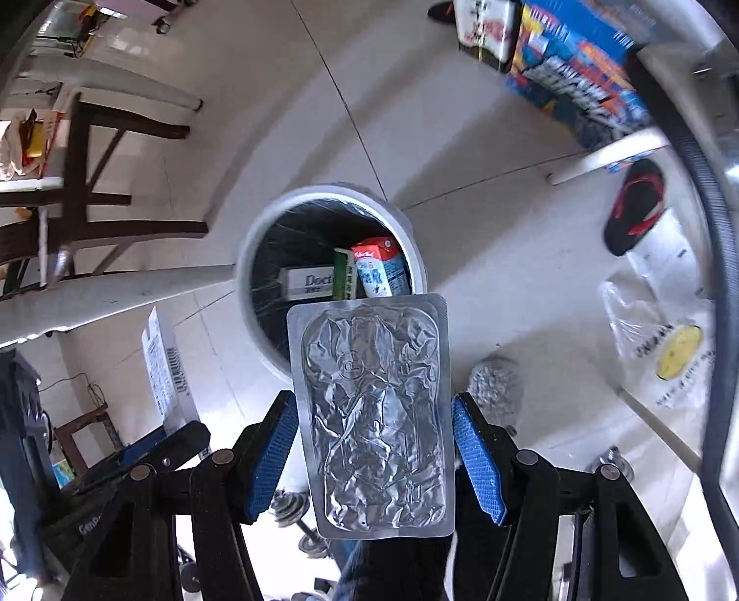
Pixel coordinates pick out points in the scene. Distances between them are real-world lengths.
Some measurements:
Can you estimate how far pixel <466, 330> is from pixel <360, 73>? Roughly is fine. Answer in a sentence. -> The segment joining pixel <360, 73> and pixel <466, 330> has a length of 63 cm.
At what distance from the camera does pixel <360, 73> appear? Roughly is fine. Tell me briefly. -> The distance from the camera to pixel <360, 73> is 56 cm.
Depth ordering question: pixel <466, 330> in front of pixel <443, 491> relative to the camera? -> Nope
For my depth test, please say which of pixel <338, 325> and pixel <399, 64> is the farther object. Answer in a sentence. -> Of the pair pixel <338, 325> and pixel <399, 64>, the one farther out is pixel <399, 64>.
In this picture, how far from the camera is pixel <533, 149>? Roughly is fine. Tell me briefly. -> The camera is separated from pixel <533, 149> by 48 cm.
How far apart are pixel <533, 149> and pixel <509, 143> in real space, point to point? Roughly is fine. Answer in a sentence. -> The real-world distance between pixel <533, 149> and pixel <509, 143> is approximately 5 cm.
